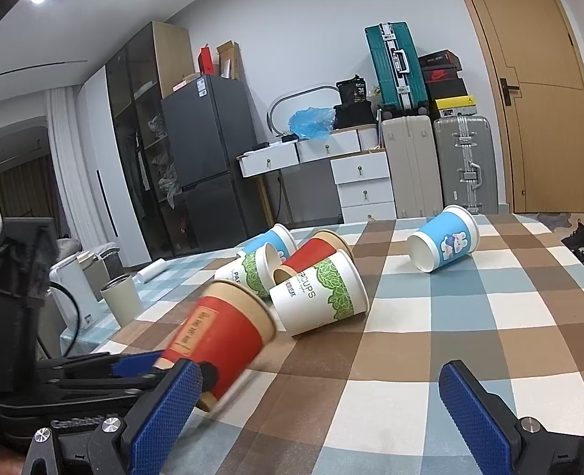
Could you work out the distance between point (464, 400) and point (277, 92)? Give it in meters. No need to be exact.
2.9 meters

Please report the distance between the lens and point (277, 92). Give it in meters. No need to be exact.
2.6 meters

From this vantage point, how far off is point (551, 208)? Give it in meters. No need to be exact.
1.9 meters

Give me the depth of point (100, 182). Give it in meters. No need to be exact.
3.6 meters

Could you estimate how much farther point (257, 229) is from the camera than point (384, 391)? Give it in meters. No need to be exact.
2.4 meters

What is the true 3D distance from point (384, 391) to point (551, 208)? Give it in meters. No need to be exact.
3.0 meters

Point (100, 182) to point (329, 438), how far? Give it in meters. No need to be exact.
4.6 meters

